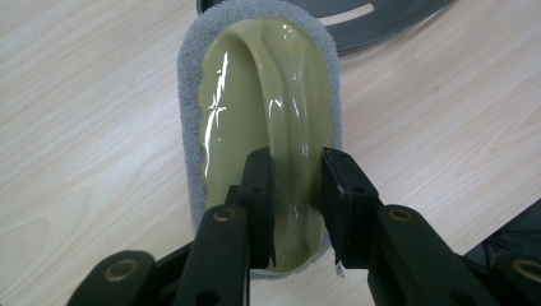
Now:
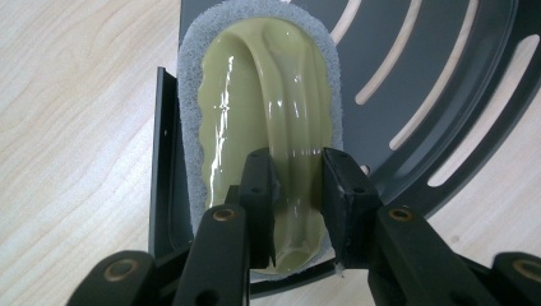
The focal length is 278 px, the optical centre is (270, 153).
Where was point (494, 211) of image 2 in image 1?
[471, 73]
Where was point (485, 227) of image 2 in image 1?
[462, 86]
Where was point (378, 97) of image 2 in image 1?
out of view
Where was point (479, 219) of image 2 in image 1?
[458, 78]
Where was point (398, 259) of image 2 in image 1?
on the gripper
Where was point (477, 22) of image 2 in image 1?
out of view
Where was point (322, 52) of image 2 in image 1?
moved
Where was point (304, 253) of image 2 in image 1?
moved
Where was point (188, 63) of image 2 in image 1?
moved
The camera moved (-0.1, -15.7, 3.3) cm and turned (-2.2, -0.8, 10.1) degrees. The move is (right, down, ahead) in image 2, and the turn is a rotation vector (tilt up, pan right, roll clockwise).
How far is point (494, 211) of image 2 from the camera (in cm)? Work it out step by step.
In image 1: (471, 73)
Lens distortion: small
With the camera's turn undone = (471, 73) rotated by (2.2, 0.8, -10.1) degrees = (461, 25)
Shift in y = 25 - 211 = -186 px
Pixels from centre = 25 - 153 = -128 px
Depth = (focal length * move down - pixels from centre * move ahead) / shift = (278 * (-15.7) - (-128) * 3.3) / (-186) = (-4364.6 - (-422.4)) / (-186) = -3942.2 / (-186) = 21.2 cm
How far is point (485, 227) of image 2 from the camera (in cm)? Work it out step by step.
In image 1: (462, 86)
Lens distortion: small
With the camera's turn undone = (462, 86) rotated by (2.2, 0.8, -10.1) degrees = (454, 40)
Shift in y = 40 - 227 = -187 px
Pixels from centre = 40 - 153 = -113 px
Depth = (focal length * move down - pixels from centre * move ahead) / shift = (278 * (-15.7) - (-113) * 3.3) / (-187) = (-4364.6 - (-372.9)) / (-187) = -3991.7 / (-187) = 21.3 cm
